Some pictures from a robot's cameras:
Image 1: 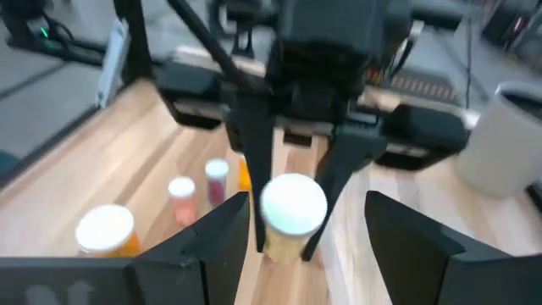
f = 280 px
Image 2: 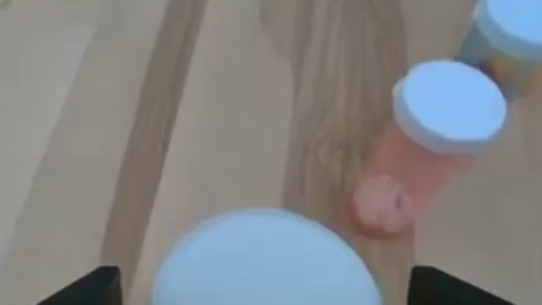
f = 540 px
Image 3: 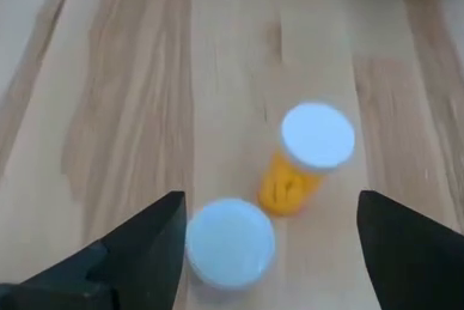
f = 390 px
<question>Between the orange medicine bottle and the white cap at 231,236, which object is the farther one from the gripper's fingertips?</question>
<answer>The orange medicine bottle</answer>
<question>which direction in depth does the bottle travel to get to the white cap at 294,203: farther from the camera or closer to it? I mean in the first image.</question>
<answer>Closer</answer>
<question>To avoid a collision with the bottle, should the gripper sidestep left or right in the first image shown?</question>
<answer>Right</answer>
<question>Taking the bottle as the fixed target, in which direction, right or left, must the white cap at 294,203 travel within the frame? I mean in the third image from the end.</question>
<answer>Left</answer>
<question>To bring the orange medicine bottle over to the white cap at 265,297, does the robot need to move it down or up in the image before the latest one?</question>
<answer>Down</answer>
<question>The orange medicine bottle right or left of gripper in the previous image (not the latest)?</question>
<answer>Right</answer>
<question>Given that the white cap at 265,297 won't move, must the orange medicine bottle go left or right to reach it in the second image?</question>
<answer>Left</answer>
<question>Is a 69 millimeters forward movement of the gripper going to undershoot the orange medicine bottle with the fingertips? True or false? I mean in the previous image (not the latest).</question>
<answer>False</answer>
